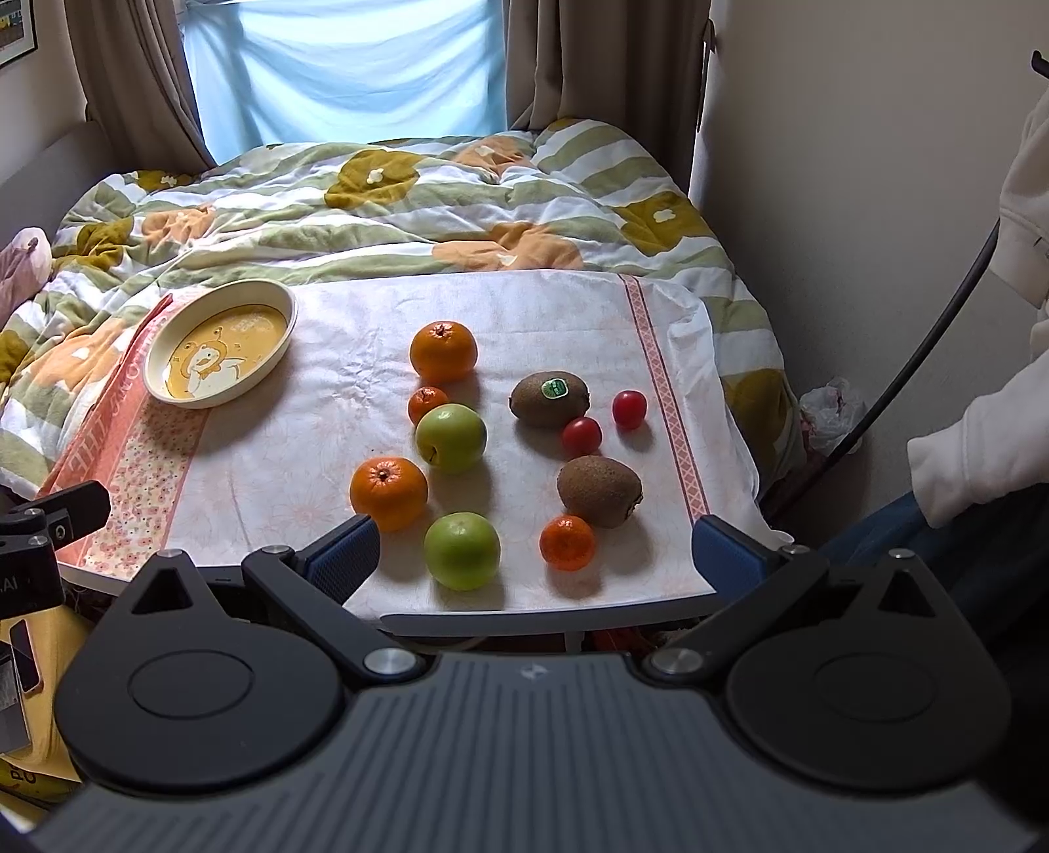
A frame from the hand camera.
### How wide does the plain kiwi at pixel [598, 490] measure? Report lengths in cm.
6.1 cm

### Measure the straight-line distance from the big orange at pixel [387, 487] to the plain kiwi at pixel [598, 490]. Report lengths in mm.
149 mm

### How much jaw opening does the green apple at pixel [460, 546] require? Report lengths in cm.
5.1 cm

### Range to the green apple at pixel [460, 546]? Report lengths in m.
0.305 m

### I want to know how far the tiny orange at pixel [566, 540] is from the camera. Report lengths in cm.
32.4 cm

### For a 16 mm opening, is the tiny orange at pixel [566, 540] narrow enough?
No

